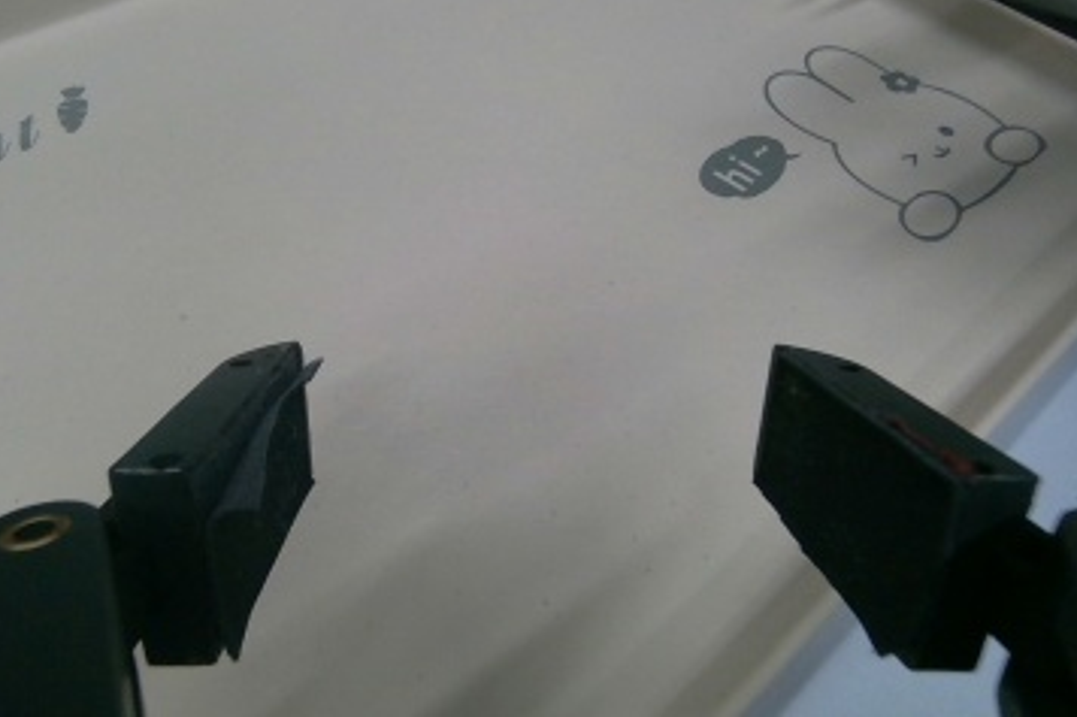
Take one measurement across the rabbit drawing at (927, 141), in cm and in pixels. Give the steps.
True size ≈ 7.2 cm
Opposite edges: (823, 45), (988, 197)
Apparent size = √((988 - 823)² + (197 - 45)²) = 224 px
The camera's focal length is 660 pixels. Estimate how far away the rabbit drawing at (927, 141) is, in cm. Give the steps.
Depth = focal length · true size / apparent size = 660 · 7.2 / 224 = 21.2 cm
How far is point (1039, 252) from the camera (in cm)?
17.3
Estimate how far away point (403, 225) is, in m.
0.17
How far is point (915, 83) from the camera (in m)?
0.21
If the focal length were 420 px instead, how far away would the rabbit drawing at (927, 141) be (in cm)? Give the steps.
Depth = focal length · true size / apparent size = 420 · 7.2 / 224 = 13.5 cm
